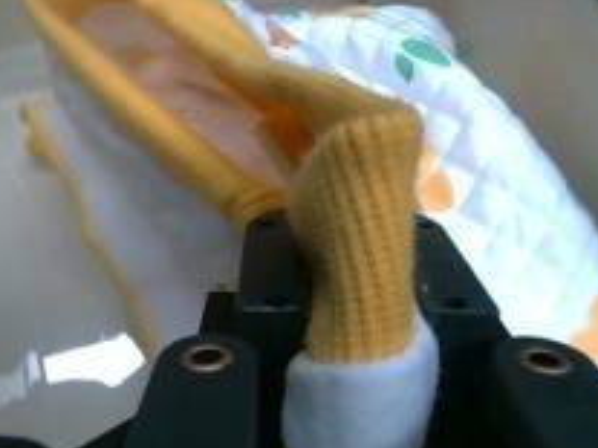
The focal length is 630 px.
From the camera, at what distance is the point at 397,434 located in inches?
2.89

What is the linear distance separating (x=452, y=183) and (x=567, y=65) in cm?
5.0

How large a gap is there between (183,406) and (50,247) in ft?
0.473

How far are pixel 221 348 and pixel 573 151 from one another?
5.70 inches

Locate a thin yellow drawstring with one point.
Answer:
(85, 218)

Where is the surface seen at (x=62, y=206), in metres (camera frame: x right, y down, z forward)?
(-0.076, -0.006, 0.199)

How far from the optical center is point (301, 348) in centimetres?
7.8

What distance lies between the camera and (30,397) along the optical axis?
0.171 meters

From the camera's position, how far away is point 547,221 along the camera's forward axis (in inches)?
6.29

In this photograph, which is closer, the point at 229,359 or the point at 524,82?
the point at 229,359

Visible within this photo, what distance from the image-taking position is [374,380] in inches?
2.84

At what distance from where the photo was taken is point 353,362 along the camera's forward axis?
73 millimetres

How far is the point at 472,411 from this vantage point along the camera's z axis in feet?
0.265

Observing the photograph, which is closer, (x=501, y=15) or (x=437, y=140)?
(x=437, y=140)

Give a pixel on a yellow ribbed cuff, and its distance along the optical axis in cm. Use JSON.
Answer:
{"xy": [359, 238], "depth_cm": 7.4}

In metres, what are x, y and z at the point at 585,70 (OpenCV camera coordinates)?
(0.078, -0.042, 0.173)

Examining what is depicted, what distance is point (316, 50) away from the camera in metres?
0.180

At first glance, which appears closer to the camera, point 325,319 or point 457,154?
point 325,319
